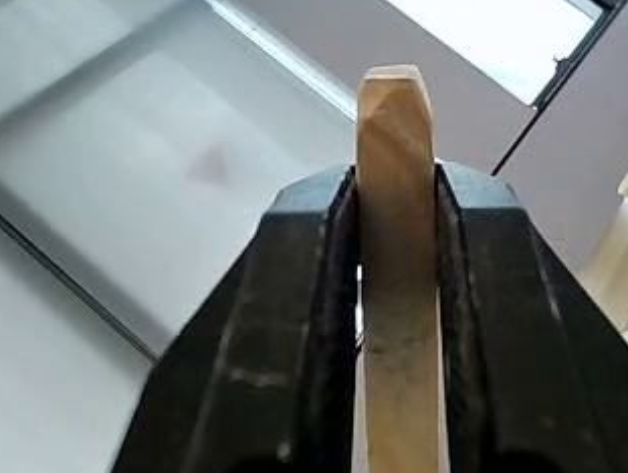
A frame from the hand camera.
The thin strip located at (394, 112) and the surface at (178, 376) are 2.0 inches apart.
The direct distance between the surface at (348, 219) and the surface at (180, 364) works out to 1.4 inches.
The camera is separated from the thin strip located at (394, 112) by 3.6 inches.
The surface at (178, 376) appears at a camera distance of 2.5 inches.
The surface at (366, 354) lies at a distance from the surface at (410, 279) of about 0.6 inches.
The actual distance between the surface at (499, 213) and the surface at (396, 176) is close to 0.7 inches.
